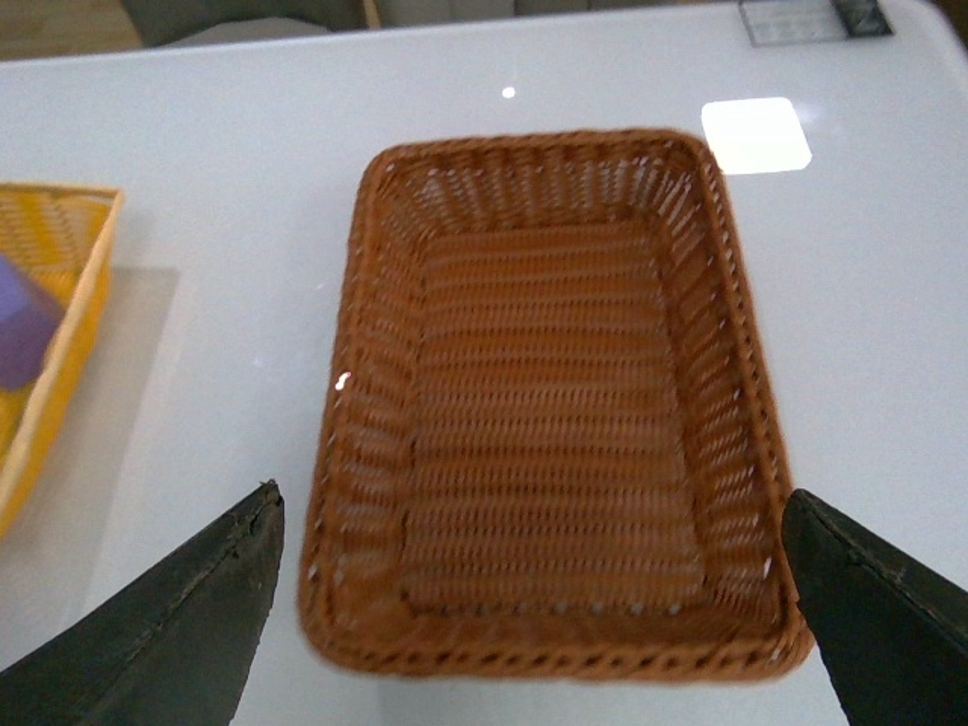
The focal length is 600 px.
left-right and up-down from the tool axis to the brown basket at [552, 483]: right 1 inch; down 7 inches
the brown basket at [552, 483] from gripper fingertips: 11 inches
